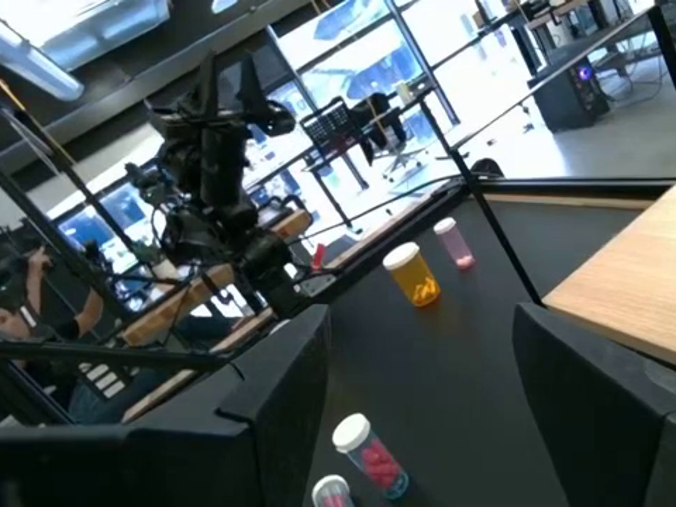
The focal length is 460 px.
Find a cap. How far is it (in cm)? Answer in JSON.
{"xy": [352, 430], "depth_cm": 30.9}
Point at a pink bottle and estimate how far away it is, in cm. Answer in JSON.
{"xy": [445, 227], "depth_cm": 57.8}
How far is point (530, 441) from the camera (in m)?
0.292
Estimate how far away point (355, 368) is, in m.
0.494
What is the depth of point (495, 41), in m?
3.555
